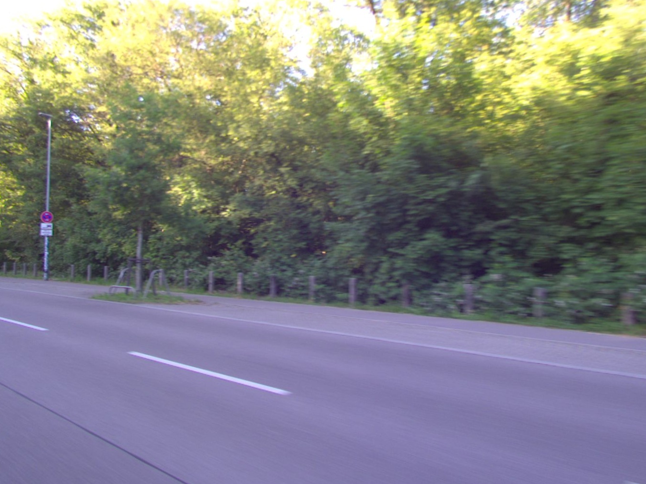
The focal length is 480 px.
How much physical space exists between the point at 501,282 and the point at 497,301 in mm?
438

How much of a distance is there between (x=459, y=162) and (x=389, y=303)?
14.4ft

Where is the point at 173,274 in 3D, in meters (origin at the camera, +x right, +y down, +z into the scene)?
(-6.29, 1.35, 19.82)

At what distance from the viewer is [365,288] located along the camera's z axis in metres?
13.6

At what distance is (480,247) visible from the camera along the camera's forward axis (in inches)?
492

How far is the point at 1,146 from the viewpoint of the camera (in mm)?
28876

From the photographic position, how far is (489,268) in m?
13.4

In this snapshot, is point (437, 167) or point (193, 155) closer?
point (437, 167)

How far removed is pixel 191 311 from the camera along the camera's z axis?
11.7 m

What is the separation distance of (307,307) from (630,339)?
7.51 meters

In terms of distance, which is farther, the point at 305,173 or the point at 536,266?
the point at 305,173

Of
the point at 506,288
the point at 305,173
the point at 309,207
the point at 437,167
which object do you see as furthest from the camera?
the point at 309,207

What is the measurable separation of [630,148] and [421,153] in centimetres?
430

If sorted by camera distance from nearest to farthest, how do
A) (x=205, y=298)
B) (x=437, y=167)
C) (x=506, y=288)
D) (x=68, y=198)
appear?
(x=506, y=288) < (x=437, y=167) < (x=205, y=298) < (x=68, y=198)

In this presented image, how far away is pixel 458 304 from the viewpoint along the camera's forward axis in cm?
1153

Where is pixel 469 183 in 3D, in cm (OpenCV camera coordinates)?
(338, -132, 1124)

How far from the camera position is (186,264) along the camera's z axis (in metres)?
19.7

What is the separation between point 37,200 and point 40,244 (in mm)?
3831

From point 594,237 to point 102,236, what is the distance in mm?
20094

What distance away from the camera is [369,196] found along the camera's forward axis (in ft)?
40.4

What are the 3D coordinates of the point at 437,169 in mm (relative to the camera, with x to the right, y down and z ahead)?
(3032, -1869, 12847)

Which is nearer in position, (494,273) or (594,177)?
(494,273)

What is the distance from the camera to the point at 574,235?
11132mm
